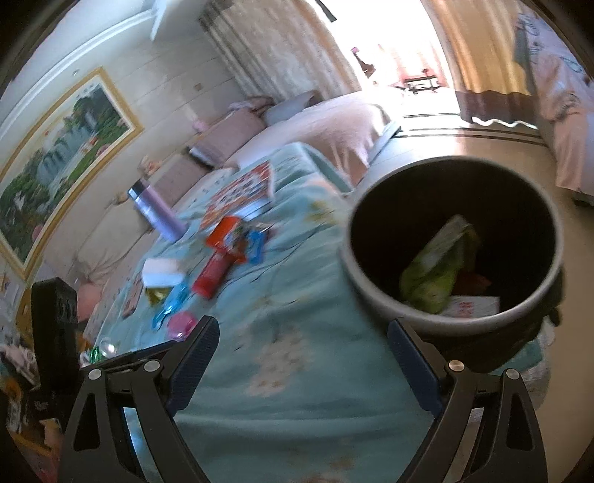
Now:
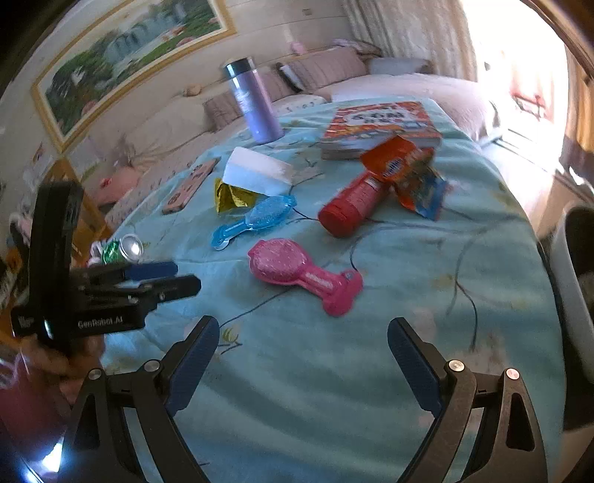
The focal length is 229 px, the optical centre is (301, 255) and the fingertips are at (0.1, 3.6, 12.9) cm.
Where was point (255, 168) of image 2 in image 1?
[159, 271]
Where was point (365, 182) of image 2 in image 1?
[213, 258]
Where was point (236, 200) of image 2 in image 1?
[159, 295]
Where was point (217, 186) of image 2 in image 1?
[145, 290]
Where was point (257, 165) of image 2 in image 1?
[160, 269]
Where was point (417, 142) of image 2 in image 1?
[250, 208]
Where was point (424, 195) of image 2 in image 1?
[252, 248]
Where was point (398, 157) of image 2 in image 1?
[228, 231]
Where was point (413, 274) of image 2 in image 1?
[241, 306]
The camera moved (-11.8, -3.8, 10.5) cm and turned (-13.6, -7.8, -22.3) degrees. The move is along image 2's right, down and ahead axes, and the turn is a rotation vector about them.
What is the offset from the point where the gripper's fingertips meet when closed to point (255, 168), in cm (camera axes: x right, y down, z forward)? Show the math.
Same point in image 1: (159, 271)
Lens distortion: too large to triangulate
Estimated depth ≈ 23.9 cm
Right of the camera ≈ -5.1 cm
Down from the camera ≈ -9.6 cm
Offset = (right, down, depth) − fingertips = (-5.1, -9.6, 23.9) − (0.1, 3.6, 12.9) = (-5.2, -13.2, 11.0) cm
Between the fingers? no
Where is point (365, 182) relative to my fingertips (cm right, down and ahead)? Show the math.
Same point in image 1: (213, 258)
Lens distortion: too large to triangulate
Estimated depth ≈ 19.6 cm
Right of the camera ≈ 5.9 cm
Down from the camera ≈ -6.6 cm
Offset = (right, down, depth) − fingertips = (5.9, -6.6, 19.6) − (0.1, 3.6, 12.9) = (5.8, -10.2, 6.7) cm
Between the fingers? no
